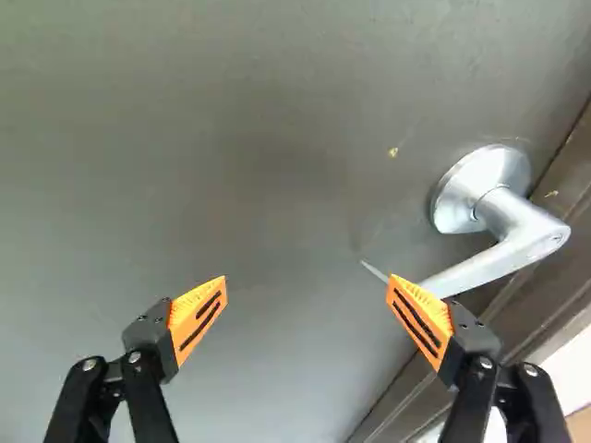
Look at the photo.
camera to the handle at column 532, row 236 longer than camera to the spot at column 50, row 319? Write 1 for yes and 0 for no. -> 0
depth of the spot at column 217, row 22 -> about 11.9 cm
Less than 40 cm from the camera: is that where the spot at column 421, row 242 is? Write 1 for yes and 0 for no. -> 1
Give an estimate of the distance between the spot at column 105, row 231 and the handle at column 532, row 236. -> about 31.2 cm
